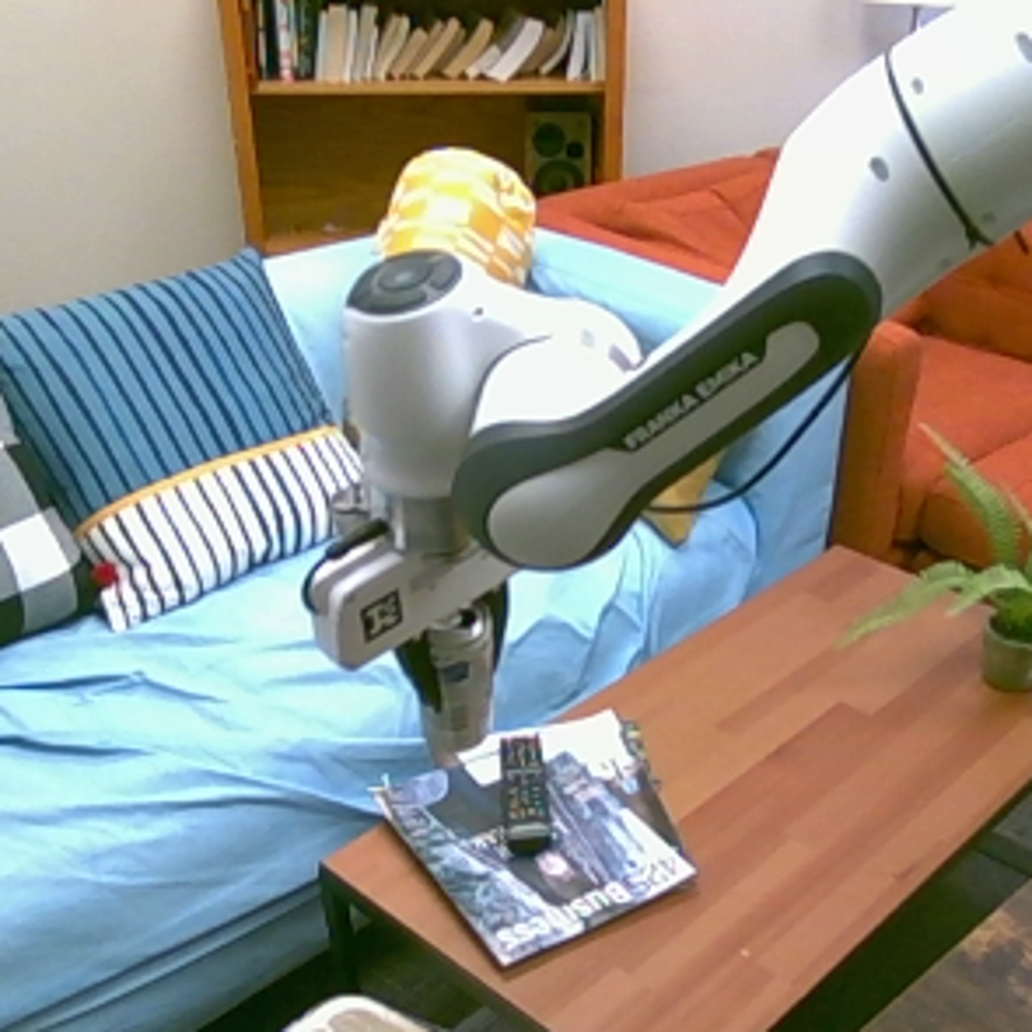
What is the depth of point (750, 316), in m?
0.686
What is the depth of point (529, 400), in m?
0.760
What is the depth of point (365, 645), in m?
0.920
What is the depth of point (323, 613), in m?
0.896
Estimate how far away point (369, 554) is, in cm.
89.3
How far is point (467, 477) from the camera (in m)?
0.757
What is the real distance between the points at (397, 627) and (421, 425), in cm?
16.7
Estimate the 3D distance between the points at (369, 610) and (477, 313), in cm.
21.7
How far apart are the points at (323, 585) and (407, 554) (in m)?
0.058
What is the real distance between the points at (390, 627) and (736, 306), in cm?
34.7
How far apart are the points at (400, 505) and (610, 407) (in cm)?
19.3
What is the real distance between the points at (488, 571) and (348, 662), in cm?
12.0
